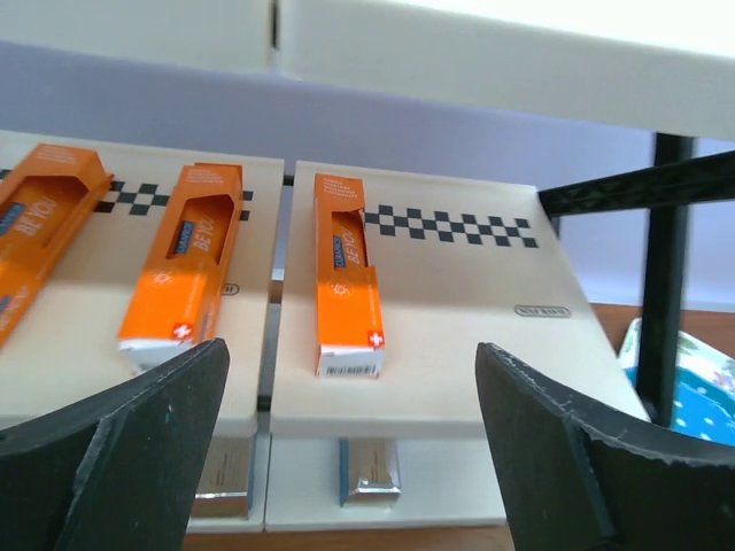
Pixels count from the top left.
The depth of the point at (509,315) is 317 millimeters.
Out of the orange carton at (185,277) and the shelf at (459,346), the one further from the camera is the shelf.
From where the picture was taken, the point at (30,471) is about 62 millimeters away.
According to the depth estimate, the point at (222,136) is 497 millimeters from the camera.
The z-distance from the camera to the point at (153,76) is 444 millimeters.
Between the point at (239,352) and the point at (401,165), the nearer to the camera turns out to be the point at (239,352).
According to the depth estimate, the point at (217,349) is 140 millimeters from the camera.
